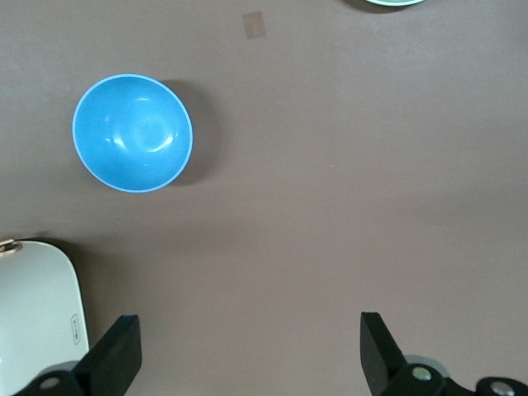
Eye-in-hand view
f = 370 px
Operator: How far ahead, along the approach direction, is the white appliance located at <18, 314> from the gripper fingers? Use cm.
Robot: approximately 22.8 centimeters
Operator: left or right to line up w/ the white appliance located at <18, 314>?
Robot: left
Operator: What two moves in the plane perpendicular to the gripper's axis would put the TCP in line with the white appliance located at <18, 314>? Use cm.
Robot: left 26.9 centimeters, down 10.4 centimeters
